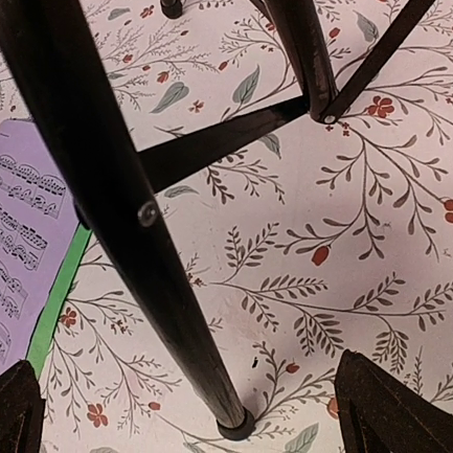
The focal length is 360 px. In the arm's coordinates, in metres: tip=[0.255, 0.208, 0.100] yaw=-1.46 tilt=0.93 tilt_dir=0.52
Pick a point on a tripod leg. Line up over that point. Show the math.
Tripod leg: pixel (120, 181)
Where the gripper would land: (204, 378)
Offset right in the image ≈ 0.017 m, ignoring height (the point only appears left of the landing spot because of the viewpoint)
Offset up in the image ≈ 0.037 m
Image right, in the arm's axes = (cos(yaw), sin(yaw)) = (cos(-1.46), sin(-1.46)) = (0.111, -0.994)
Image up, in the arm's axes = (-sin(yaw), cos(yaw)) = (0.994, 0.111)
Move = offset right * image right + offset up * image up = 0.017 * (0.111, -0.994) + 0.037 * (0.994, 0.111) = (0.039, -0.013) m
Target = tip + move = (0.255, 0.208) + (0.039, -0.013) = (0.294, 0.195) m
Length of the move = sqrt(0.039^2 + (-0.013)^2) = 0.041 m
Lined up before moving (within 0.02 m)? 0.041 >= 0.02, so no
